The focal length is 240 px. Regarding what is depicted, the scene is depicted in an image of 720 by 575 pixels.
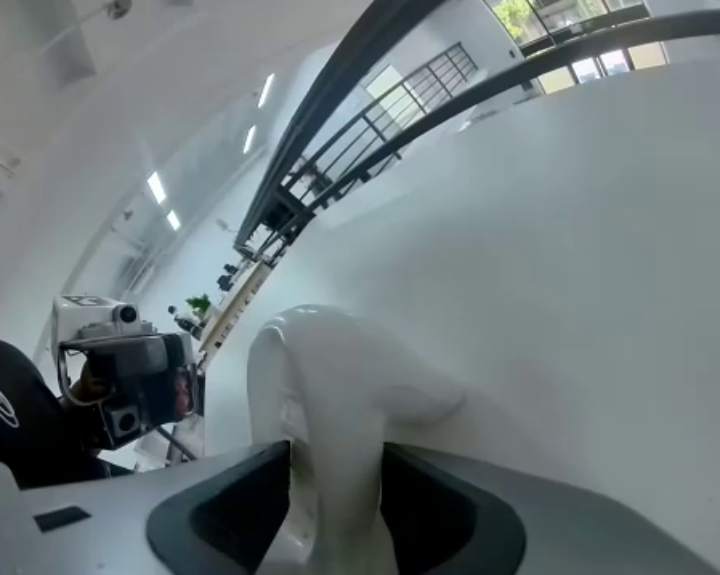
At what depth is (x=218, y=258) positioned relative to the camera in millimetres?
5597

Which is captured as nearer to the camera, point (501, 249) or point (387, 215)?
point (501, 249)

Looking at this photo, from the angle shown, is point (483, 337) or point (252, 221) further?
point (252, 221)

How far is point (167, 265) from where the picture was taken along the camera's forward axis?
5.042 meters

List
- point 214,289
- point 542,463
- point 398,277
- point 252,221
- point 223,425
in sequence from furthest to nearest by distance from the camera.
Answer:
point 214,289, point 252,221, point 223,425, point 398,277, point 542,463

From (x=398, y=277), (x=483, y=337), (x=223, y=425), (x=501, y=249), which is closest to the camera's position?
(x=483, y=337)

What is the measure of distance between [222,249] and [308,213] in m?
5.451

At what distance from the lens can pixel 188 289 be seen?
5.364 metres

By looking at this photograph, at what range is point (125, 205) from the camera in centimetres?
200.2

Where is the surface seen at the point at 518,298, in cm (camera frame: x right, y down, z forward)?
(9.3, 0.4, 13.2)

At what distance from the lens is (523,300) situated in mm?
128

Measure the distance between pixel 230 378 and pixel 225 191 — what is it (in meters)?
6.512

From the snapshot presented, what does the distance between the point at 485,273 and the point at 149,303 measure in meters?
7.290

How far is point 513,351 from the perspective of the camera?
113 millimetres

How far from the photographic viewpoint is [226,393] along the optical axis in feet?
1.274

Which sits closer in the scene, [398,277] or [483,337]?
[483,337]

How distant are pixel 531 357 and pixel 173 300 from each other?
704.5cm

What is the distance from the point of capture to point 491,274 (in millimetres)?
159

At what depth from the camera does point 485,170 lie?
0.260m

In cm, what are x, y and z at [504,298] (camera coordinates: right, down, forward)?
(8.8, 0.5, 13.9)

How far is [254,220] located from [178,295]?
5359mm

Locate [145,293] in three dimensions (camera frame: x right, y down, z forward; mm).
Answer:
(-5443, -47, 4889)

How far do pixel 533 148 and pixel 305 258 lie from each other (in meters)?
0.497
